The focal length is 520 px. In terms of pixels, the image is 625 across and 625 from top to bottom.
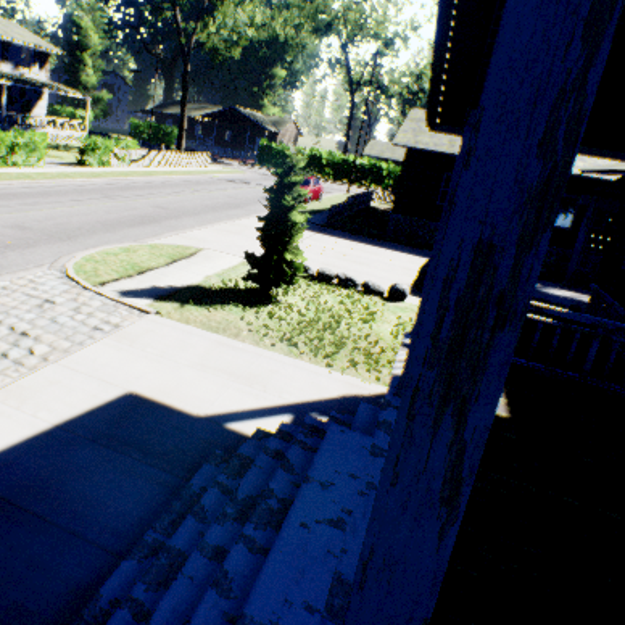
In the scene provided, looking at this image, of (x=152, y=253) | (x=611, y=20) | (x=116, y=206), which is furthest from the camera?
(x=116, y=206)

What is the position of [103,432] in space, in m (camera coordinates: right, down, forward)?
(-2.61, 1.48, 6.34)

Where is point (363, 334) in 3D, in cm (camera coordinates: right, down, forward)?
(107, 43, 1174)

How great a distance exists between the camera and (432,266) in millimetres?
6071

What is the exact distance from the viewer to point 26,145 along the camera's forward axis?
24737 mm

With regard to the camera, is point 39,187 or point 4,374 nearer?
point 4,374

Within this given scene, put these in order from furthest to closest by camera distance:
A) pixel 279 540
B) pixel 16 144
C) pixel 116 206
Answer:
pixel 16 144, pixel 116 206, pixel 279 540

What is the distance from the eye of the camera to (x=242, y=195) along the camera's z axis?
101 ft

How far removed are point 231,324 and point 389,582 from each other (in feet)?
31.0

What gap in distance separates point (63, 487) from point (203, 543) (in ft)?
6.78

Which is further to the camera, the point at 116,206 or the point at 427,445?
the point at 116,206

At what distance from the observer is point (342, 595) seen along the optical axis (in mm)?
3610

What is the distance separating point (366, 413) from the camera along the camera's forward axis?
621cm

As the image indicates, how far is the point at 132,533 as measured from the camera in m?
5.02

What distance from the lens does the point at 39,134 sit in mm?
25456

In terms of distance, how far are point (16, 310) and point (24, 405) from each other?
124 inches

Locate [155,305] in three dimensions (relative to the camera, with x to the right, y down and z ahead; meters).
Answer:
(-3.30, -0.17, 10.49)

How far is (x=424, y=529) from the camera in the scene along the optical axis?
1295mm

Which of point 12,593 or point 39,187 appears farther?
point 39,187

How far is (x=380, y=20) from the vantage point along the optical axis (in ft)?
198

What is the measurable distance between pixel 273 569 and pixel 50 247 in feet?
39.7

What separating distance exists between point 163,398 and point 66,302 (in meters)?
3.83

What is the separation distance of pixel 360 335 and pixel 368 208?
26963 millimetres
